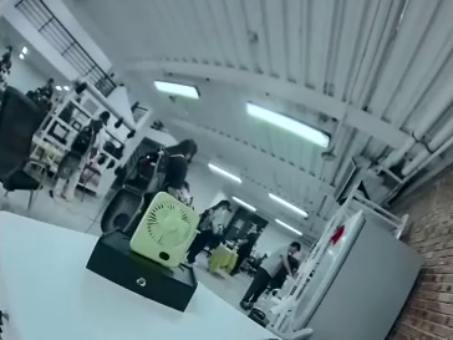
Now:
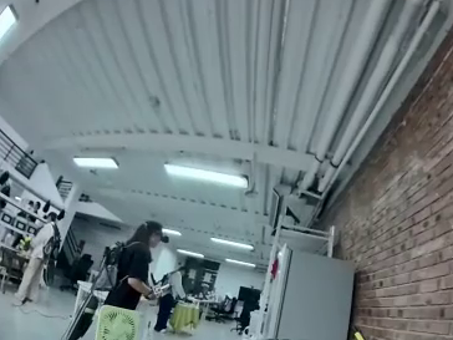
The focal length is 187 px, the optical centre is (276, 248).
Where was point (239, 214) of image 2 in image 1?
[305, 177]
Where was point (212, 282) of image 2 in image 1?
[256, 236]
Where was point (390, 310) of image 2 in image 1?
[450, 319]
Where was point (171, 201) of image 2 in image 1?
[241, 145]
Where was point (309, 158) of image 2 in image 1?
[401, 136]
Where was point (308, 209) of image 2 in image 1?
[381, 191]
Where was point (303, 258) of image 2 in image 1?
[373, 232]
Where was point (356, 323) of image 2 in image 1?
[403, 321]
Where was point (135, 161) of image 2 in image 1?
[216, 95]
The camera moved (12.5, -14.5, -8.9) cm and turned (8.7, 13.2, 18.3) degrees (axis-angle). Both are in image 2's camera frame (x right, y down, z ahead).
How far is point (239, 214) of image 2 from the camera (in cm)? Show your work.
Match in image 1: (305, 177)
Lens distortion: small
Corrected for the turn = (305, 177) rotated by (-8.7, -13.2, -18.3) degrees = (244, 209)
Disparity in x = 244 - 239 = 5 px, too small to triangulate
Depth by eye: about 402.4 cm
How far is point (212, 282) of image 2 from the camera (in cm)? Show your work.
Match in image 1: (256, 236)
Lens distortion: small
Corrected for the turn = (256, 236) rotated by (-8.7, -13.2, -18.3) degrees = (213, 279)
Disparity in y = 279 - 282 = -3 px, too small to triangulate
Depth by eye: about 457.3 cm
